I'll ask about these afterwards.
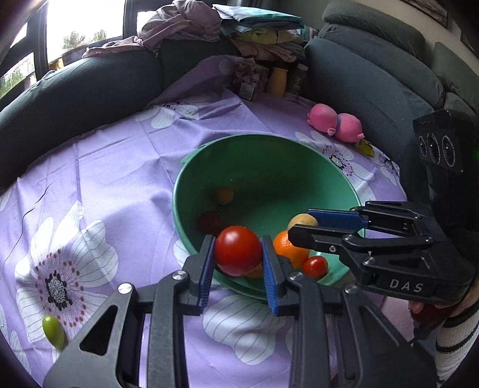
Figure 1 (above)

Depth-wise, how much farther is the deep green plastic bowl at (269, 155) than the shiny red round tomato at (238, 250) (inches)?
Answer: 6.0 inches.
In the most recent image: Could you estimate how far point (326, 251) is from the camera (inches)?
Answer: 4.2 inches.
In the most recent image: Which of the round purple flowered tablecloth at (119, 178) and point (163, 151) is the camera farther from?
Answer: Point (163, 151).
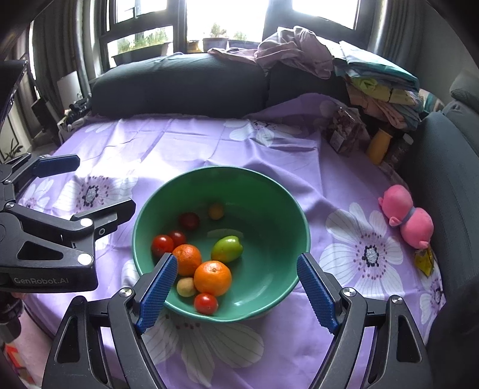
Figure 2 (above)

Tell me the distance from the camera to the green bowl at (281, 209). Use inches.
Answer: 9.6 inches.
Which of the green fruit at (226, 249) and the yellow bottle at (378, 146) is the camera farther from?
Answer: The yellow bottle.
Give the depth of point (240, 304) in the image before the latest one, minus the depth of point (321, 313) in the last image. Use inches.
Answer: 2.5 inches.
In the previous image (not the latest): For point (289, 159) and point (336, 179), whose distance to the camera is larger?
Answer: Point (289, 159).
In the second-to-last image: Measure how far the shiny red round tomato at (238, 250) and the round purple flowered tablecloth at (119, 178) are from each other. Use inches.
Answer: 10.1 inches.
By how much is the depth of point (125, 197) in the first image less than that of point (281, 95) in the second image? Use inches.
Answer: 10.9 inches.
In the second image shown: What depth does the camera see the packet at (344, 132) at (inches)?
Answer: 16.6 inches.
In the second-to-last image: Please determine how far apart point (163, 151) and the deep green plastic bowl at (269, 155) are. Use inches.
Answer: 7.4 inches.
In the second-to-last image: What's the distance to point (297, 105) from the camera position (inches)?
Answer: 22.5 inches.
